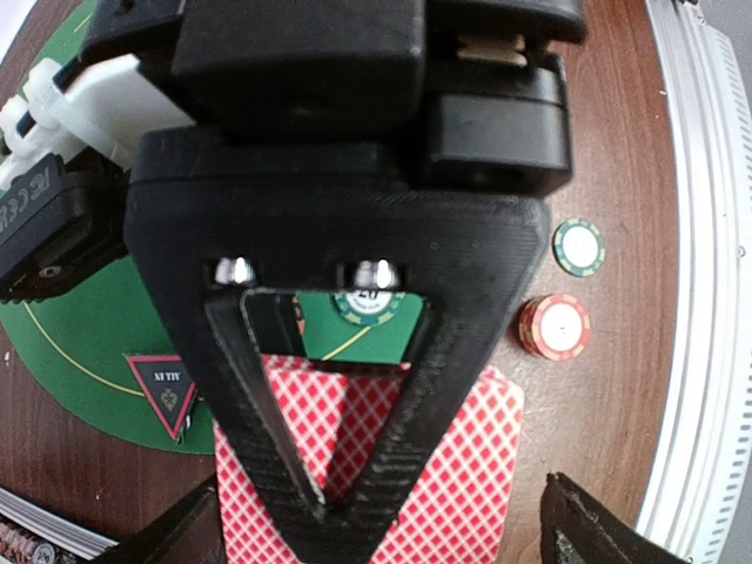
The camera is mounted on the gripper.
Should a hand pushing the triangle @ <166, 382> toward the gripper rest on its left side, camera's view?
yes
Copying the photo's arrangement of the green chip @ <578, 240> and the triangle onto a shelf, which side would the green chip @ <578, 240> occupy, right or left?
right
